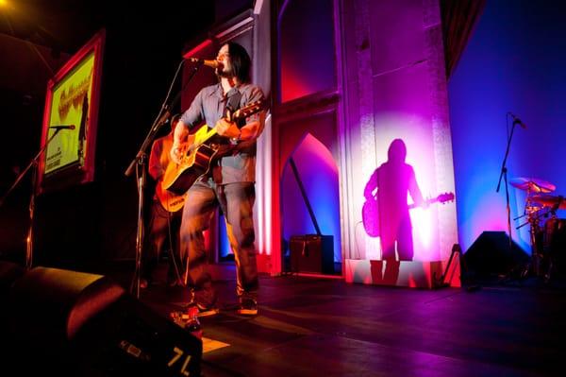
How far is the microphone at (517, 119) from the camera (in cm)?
471.5
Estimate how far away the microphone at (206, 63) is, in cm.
241.2
